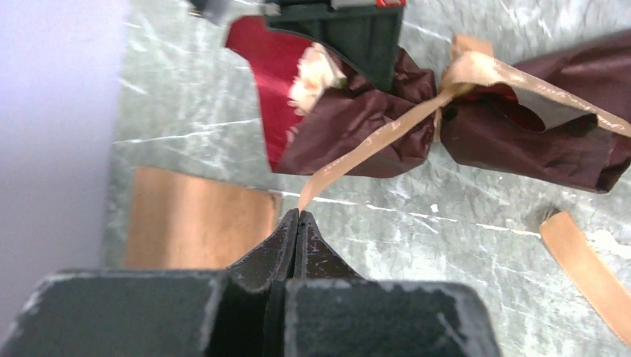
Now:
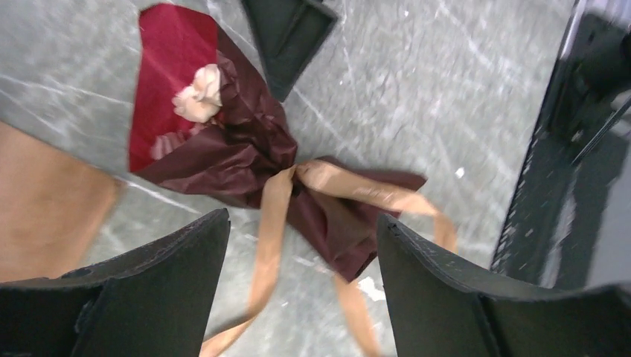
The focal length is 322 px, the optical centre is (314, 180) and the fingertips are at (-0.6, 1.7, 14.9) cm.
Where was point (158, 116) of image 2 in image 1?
[282, 119]
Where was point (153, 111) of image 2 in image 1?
[277, 117]
